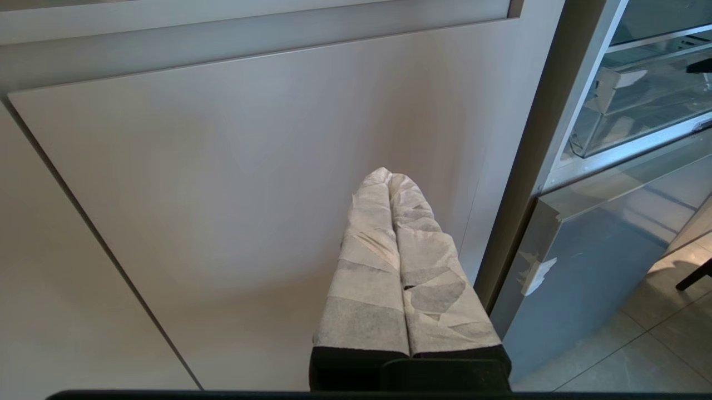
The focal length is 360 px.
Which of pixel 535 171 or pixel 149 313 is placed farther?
pixel 535 171

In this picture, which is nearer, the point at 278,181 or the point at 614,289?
the point at 278,181

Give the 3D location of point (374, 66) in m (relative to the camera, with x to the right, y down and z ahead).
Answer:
(0.019, -0.131, 0.355)

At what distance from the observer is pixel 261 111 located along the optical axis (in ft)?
1.080

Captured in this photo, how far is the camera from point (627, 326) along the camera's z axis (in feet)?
4.295

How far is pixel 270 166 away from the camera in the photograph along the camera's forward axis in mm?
366

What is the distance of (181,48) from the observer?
0.280 metres

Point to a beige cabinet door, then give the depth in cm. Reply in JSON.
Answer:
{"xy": [222, 166], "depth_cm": 34.3}

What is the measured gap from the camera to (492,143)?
0.510 m

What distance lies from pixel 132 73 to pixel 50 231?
0.156m

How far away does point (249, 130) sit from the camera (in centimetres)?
33.4

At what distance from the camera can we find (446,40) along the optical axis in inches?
14.77

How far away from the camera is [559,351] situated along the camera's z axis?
1.156 meters

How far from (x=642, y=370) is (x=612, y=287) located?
1.562 feet

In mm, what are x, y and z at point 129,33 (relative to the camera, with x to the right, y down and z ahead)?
(-161, -120, 260)

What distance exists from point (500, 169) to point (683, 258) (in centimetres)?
157.1

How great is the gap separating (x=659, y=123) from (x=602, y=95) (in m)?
0.258

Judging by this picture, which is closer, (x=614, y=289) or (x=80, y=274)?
(x=80, y=274)
